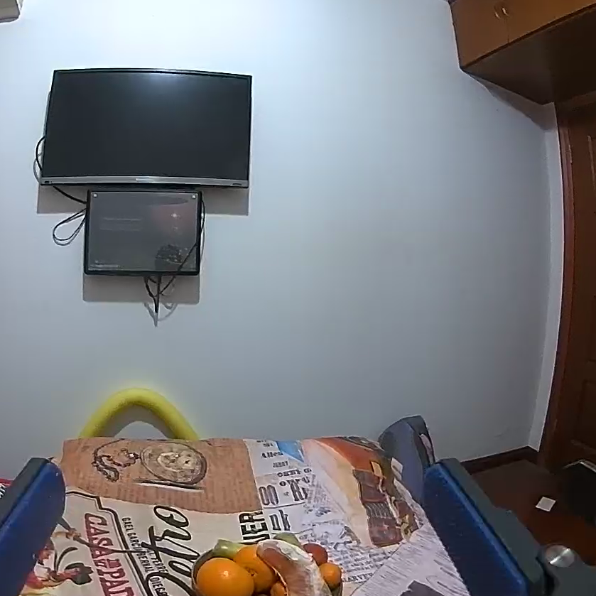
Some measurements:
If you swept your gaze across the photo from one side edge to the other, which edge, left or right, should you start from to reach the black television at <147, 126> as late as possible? right
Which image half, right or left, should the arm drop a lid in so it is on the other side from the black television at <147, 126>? right
